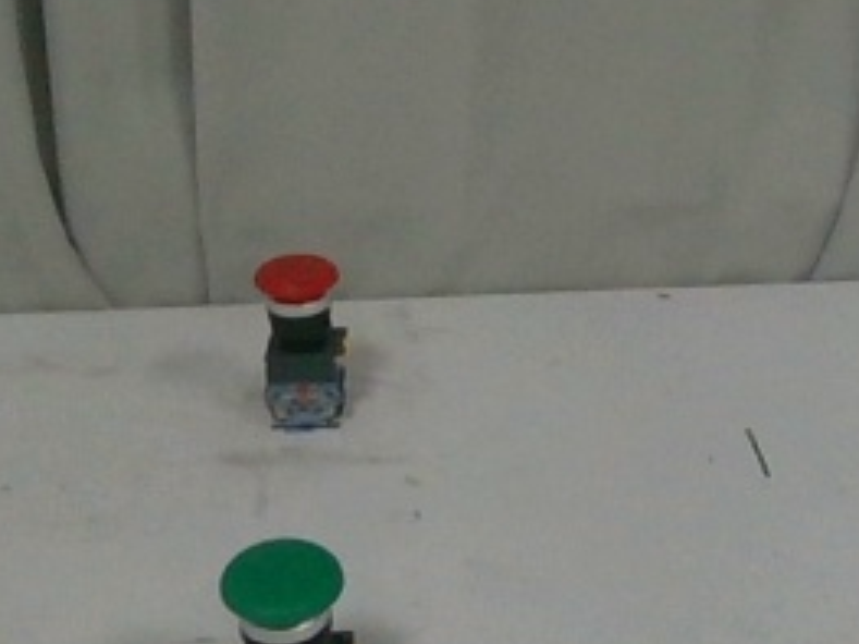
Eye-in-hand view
Moving the green button seen at 285,580 the greatest distance sideways to touch a side border, which border, right or left, would it touch? Answer: right
To crop the green button seen at 285,580 out of the photo while keeping the red button seen at 292,282, which edge should you trim from: bottom or top? Answer: bottom
Would the camera flash's light be stronger by the time it reached the red button seen at 292,282 than at the green button seen at 285,580? Answer: no
If you pull the red button seen at 292,282 toward the centre of the photo, on which side of it are you, left or right? Answer: right
